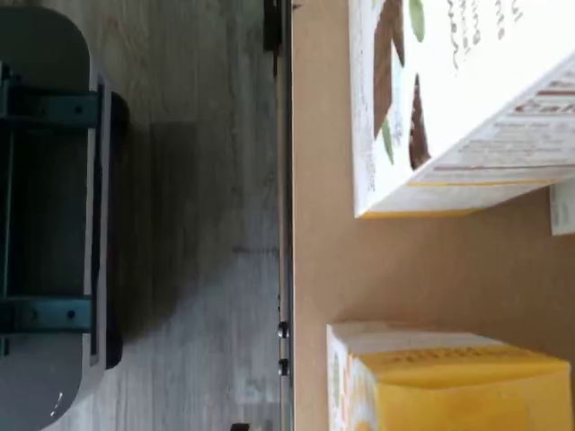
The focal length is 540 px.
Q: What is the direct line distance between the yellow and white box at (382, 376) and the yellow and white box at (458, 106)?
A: 0.060m or so.
